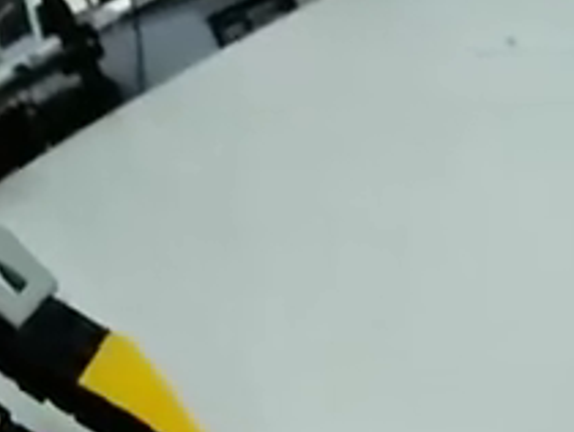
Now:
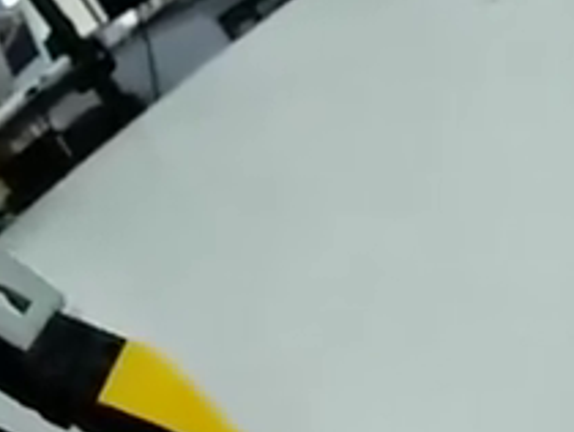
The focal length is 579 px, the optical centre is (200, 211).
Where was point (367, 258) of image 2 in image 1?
[336, 273]
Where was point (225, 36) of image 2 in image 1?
[213, 38]
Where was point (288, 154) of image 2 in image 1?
[268, 164]
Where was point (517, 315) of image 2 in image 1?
[471, 344]
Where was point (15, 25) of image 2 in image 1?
out of view
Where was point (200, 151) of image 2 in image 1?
[181, 149]
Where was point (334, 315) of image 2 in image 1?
[300, 322]
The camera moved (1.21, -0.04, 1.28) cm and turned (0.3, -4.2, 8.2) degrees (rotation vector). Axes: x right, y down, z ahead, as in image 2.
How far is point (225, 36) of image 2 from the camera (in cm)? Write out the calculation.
Match in image 1: (213, 38)
Lens distortion: too large to triangulate
Estimated depth ≈ 205.2 cm
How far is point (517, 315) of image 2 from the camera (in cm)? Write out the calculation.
Match in image 1: (471, 344)
Lens distortion: too large to triangulate
Estimated depth ≈ 15.8 cm
